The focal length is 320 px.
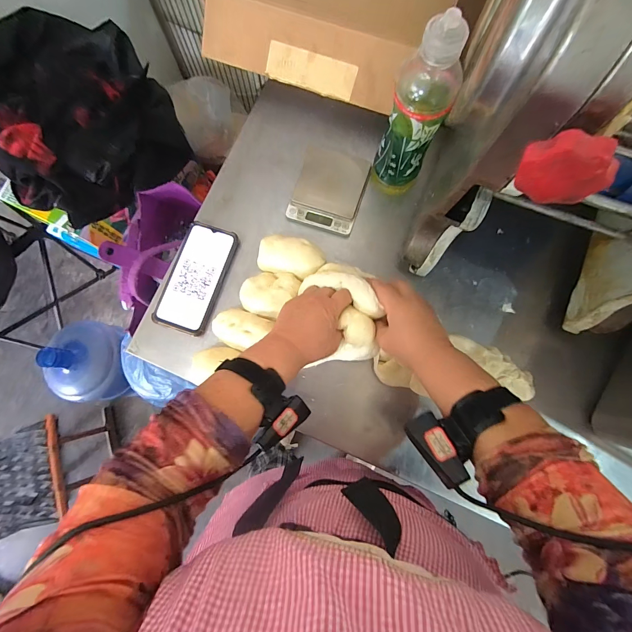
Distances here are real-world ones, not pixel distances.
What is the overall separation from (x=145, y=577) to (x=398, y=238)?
1.632ft

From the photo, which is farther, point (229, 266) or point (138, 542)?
point (229, 266)

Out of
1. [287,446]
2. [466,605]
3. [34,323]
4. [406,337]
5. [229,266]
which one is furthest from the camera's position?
[34,323]

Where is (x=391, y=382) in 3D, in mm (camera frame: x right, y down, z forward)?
(102, 92, 445)

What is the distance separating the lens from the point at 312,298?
1.313ft

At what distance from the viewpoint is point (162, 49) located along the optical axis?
92.3 cm

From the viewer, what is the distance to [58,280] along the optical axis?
1.35m

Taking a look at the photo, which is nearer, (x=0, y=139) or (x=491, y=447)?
(x=491, y=447)

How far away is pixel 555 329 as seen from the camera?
491 millimetres

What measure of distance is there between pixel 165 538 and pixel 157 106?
0.76 m

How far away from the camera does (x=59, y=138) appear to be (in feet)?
1.87

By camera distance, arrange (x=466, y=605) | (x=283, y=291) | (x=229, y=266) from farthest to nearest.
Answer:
(x=229, y=266) → (x=283, y=291) → (x=466, y=605)

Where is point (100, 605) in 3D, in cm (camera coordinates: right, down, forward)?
(-12.6, 16.9, 18.3)

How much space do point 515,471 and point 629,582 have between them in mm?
79

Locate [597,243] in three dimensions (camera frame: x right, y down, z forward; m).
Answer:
(0.383, -0.099, 0.451)

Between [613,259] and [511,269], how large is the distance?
0.363 ft

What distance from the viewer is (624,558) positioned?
0.21m

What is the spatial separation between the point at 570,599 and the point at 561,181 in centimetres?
27.3

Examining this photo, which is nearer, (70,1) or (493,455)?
(493,455)

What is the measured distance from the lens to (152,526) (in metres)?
0.23

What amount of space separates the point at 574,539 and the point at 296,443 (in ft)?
3.26

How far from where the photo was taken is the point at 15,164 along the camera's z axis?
579 millimetres

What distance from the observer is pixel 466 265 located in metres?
0.49
